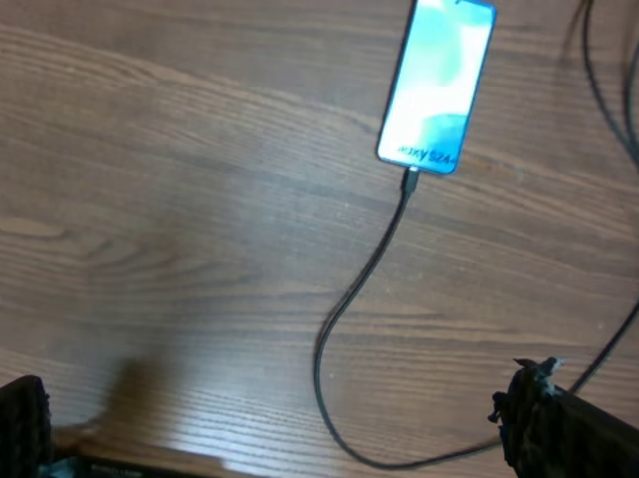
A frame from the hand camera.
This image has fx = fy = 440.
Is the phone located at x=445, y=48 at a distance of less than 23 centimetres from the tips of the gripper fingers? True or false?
false
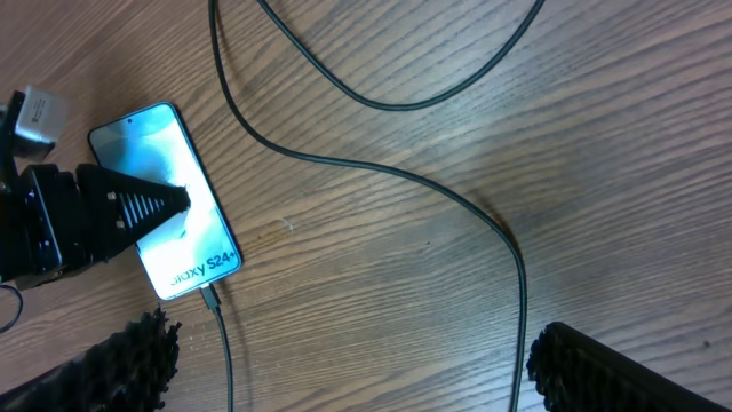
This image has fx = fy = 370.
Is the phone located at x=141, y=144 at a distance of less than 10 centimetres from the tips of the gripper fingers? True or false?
false
